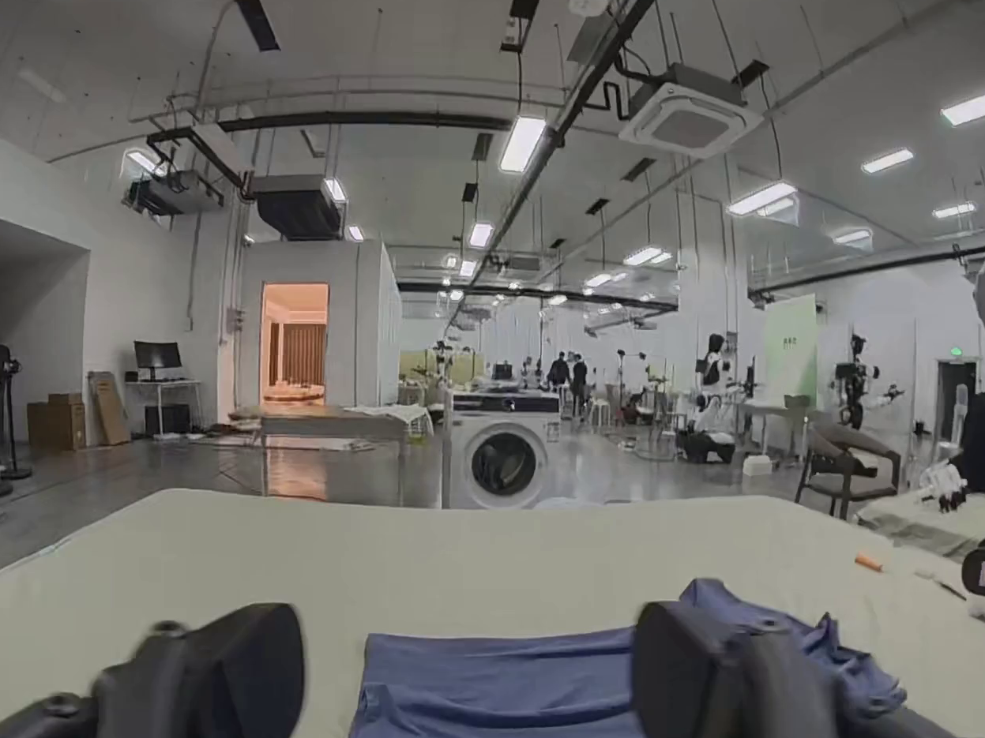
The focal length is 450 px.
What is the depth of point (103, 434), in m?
4.253
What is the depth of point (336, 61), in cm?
492.0
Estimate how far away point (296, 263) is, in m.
6.893
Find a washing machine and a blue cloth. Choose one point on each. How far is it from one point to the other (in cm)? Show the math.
Washing machine: pixel (503, 441), depth ≈ 245.7 cm
Blue cloth: pixel (472, 732), depth ≈ 39.7 cm
Gap across the image ≈ 25.3 cm
Depth gap = 245.7 - 39.7 = 206.0 cm
Straight-line distance = √(gap across the image² + depth gap²) = √(25.3² + 206.0²) = 207.5 cm
